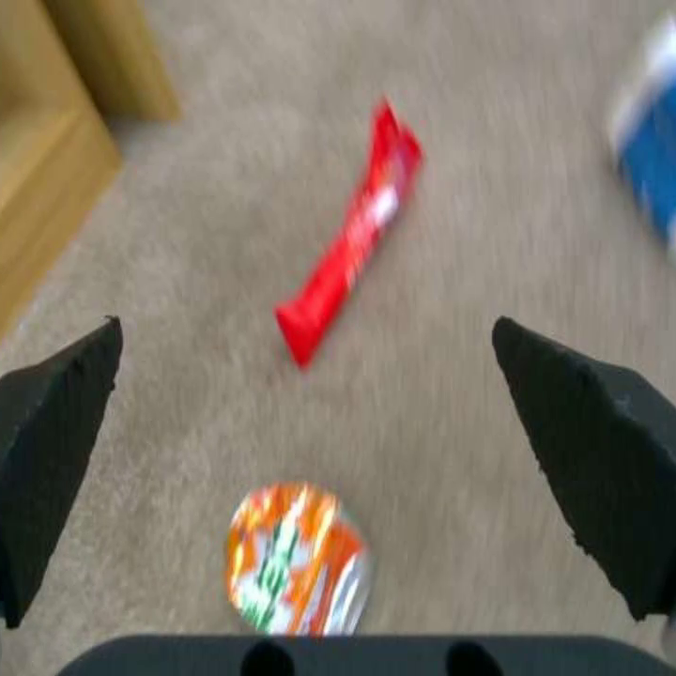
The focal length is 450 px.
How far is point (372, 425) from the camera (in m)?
0.387
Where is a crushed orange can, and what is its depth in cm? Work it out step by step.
Location: (299, 571)
Opposite edges: (227, 559), (370, 559)
Size in the image = 370 − 227 = 143 px
Real size ≈ 10.1 cm
Distance from the camera = focal length × real size / size in the image = 450 × 10.1 / 143 = 31.8 cm
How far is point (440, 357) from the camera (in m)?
0.392
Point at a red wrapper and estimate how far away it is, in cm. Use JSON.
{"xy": [305, 317], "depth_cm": 42.2}
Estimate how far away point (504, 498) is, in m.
0.328
